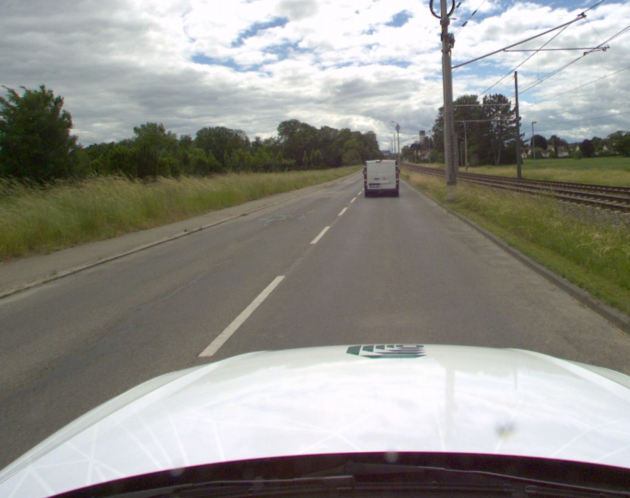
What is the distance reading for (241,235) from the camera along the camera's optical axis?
1244 cm

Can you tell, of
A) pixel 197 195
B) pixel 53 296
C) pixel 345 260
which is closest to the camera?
pixel 53 296

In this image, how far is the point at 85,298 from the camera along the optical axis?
22.8ft

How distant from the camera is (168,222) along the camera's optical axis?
51.2ft

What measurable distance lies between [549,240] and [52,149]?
1838 centimetres

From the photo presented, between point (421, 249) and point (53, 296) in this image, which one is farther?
point (421, 249)

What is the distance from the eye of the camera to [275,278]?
7.16 metres

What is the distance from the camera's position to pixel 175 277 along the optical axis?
308 inches

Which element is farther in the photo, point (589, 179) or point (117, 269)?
point (589, 179)

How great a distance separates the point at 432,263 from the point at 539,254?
166cm

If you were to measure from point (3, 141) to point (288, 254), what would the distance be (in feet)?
46.1

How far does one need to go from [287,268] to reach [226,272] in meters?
0.94

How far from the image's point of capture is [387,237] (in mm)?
10570

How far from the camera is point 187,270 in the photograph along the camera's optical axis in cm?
825

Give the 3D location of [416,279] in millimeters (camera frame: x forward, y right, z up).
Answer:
(6567, 1441, -406)

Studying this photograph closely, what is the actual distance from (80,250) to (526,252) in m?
9.14

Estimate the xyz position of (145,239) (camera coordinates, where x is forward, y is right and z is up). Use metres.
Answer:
(12.47, -4.07, 0.31)

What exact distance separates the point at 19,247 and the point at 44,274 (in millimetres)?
2063

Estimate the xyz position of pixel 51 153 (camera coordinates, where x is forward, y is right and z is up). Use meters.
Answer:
(18.46, -9.48, 3.57)

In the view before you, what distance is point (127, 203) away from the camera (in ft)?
50.5

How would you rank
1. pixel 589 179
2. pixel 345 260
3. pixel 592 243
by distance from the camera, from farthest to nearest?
pixel 589 179 → pixel 345 260 → pixel 592 243

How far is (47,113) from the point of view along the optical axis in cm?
1833
